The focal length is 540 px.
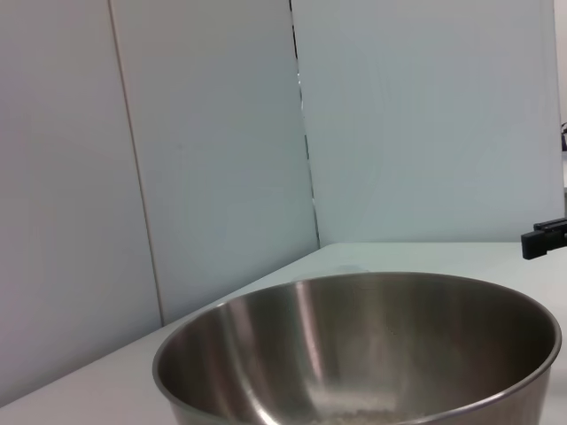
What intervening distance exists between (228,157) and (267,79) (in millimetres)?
161

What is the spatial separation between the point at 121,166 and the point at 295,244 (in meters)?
0.374

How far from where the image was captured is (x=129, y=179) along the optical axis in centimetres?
60.6

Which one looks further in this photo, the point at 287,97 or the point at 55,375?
the point at 287,97

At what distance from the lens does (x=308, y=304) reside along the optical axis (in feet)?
1.316

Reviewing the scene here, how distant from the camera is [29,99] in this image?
50.9cm

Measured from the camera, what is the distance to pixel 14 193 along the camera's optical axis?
49.8 cm

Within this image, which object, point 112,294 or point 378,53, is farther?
point 378,53

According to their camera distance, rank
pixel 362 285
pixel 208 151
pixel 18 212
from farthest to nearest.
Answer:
1. pixel 208 151
2. pixel 18 212
3. pixel 362 285

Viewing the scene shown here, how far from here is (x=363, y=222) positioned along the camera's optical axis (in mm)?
908

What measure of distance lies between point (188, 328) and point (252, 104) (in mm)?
516

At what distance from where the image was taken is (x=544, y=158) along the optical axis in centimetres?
73.7

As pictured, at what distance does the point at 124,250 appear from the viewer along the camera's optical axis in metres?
0.599

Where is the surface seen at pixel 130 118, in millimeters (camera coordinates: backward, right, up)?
(-607, -164, 108)

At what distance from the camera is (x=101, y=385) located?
485 millimetres

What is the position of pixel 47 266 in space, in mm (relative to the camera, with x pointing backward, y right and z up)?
(-523, -221, -49)

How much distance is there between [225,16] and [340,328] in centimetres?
51.7

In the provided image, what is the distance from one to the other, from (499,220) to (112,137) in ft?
1.790

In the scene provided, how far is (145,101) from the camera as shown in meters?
0.627

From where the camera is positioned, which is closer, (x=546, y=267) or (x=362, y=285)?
(x=362, y=285)

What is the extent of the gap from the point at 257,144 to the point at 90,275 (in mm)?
341

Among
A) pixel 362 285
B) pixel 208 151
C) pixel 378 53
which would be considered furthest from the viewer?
pixel 378 53

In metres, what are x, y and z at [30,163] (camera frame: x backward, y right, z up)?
(-0.510, -0.231, 0.048)
